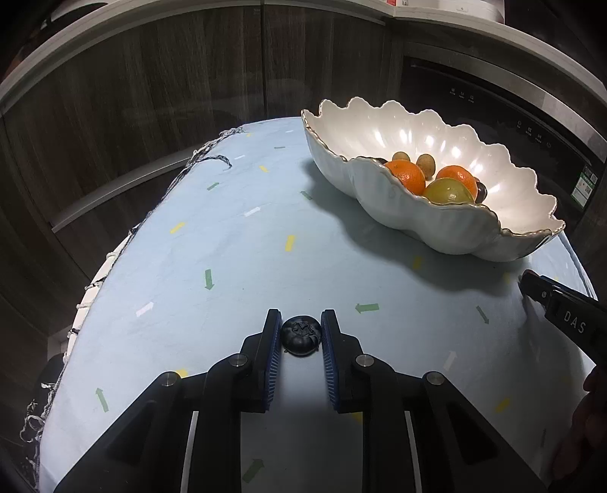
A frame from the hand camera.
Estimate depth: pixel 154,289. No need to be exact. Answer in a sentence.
The photo places pixel 154,289 at a depth of 137 mm.
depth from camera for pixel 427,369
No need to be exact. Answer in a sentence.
The distance from the camera to pixel 427,369 is 106 mm.
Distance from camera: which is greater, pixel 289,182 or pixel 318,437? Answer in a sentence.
Of pixel 289,182 and pixel 318,437, the one farther from the camera is pixel 289,182.
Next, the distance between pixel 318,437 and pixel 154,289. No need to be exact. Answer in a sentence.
Going straight from pixel 318,437 to pixel 154,289 covers 135 mm.
